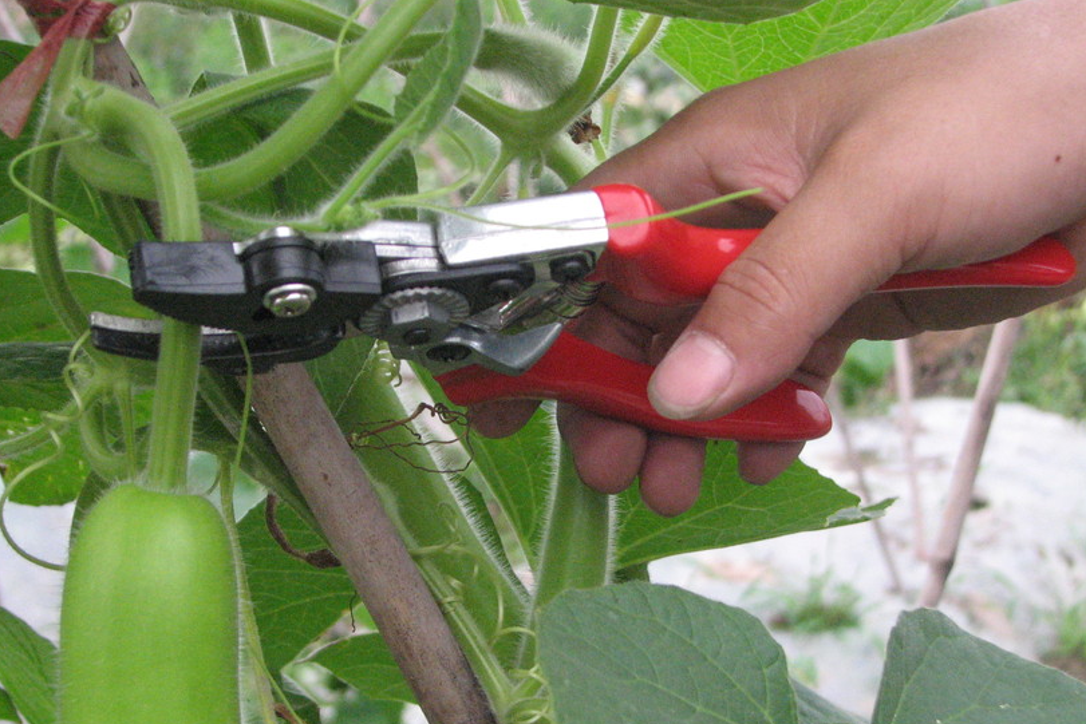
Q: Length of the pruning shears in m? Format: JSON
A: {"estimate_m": 0.214}
